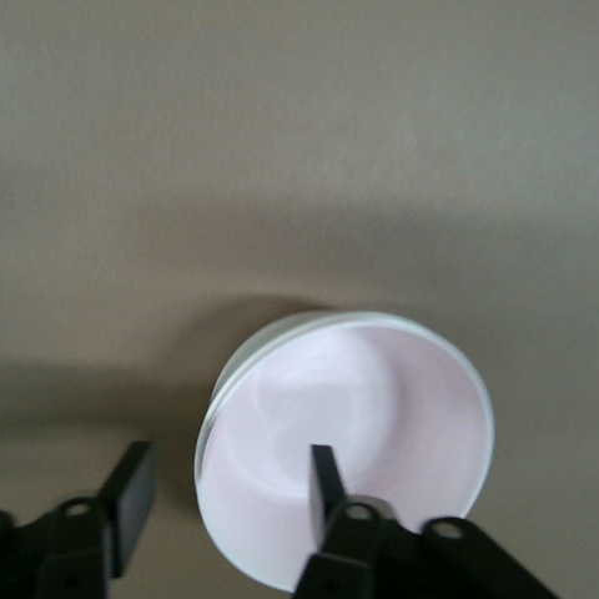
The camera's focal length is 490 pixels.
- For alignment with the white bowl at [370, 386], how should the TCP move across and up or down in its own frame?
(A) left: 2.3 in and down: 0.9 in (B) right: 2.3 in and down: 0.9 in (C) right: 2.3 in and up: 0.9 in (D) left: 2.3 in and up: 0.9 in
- C
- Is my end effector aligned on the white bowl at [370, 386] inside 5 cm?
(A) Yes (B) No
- B
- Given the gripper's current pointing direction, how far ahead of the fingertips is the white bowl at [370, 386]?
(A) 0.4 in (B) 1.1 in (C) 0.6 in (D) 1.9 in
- D
